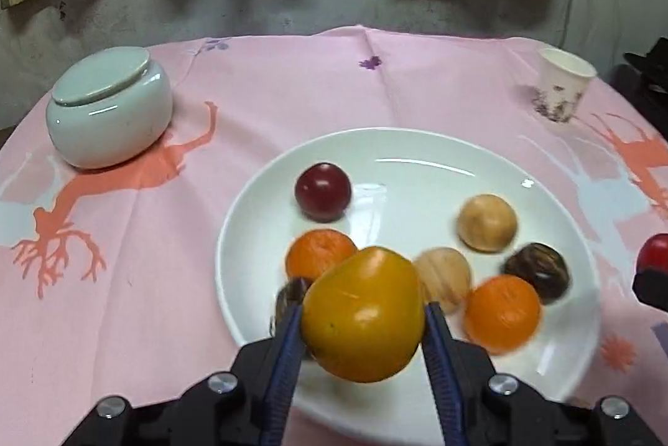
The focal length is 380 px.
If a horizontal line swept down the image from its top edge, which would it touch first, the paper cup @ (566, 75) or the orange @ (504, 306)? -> The paper cup.
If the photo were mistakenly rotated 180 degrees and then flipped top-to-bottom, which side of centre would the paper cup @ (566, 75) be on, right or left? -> Left.
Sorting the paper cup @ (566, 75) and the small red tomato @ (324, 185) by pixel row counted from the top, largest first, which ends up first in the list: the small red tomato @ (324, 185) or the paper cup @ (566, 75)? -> The small red tomato.
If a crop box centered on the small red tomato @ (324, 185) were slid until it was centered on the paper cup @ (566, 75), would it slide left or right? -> Right.
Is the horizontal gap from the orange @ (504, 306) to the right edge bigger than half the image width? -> No.
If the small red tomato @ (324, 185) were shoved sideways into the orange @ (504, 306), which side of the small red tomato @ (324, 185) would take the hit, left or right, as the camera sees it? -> Right.
